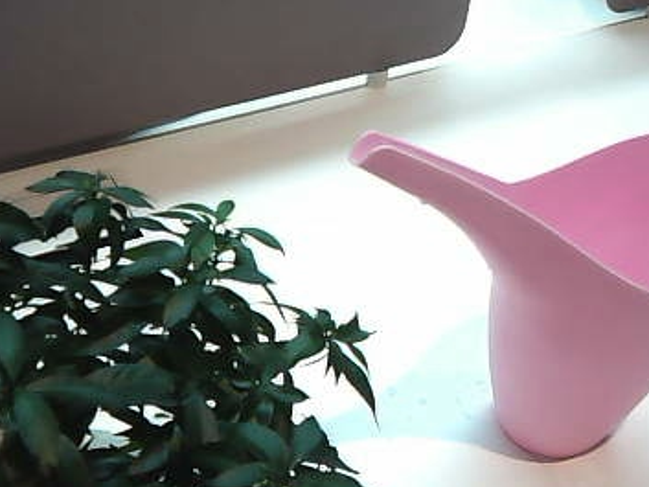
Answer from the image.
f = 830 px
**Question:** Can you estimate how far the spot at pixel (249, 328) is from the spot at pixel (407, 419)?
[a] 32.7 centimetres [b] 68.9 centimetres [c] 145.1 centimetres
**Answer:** [a] 32.7 centimetres

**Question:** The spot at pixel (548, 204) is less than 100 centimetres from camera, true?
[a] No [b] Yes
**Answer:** [b] Yes

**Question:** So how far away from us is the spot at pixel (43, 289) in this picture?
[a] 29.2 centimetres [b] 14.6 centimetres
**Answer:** [a] 29.2 centimetres

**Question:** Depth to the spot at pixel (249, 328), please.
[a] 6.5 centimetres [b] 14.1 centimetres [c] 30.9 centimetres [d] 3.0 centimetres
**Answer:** [c] 30.9 centimetres

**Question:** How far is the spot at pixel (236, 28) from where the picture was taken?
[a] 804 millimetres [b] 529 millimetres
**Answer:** [a] 804 millimetres

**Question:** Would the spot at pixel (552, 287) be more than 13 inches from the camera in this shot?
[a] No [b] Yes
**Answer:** [b] Yes

